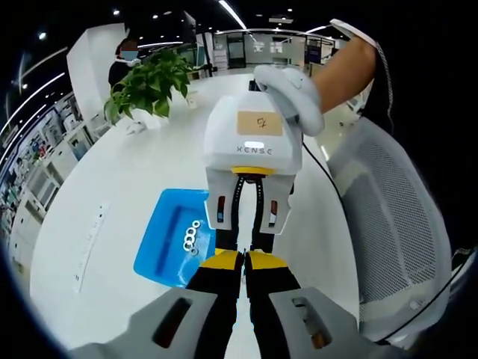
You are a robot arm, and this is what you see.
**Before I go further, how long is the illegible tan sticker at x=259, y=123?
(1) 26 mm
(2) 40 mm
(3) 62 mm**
1

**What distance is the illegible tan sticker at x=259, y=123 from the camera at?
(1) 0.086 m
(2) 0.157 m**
1

